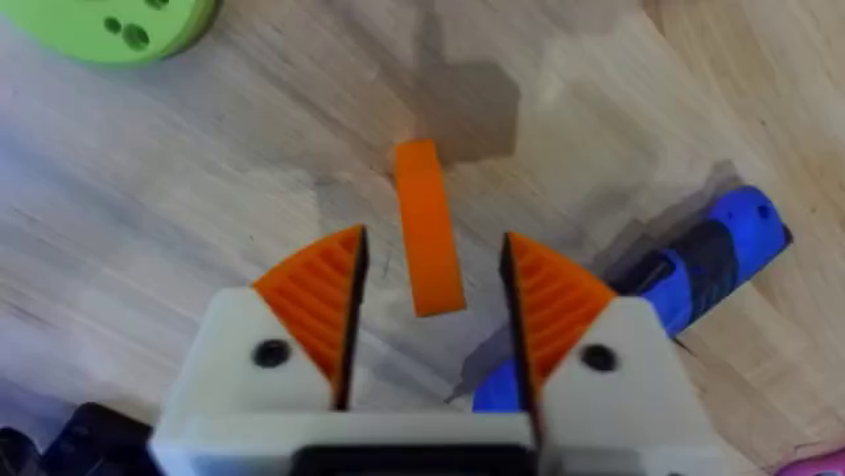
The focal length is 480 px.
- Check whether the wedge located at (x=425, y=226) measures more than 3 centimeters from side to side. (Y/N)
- N
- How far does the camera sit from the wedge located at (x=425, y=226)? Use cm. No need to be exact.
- Around 19 centimeters.
